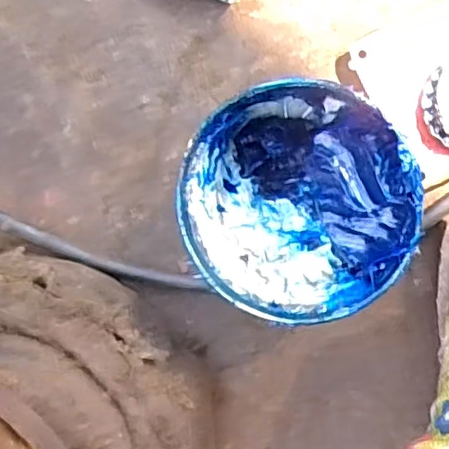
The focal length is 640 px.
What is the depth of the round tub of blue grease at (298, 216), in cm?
36.3
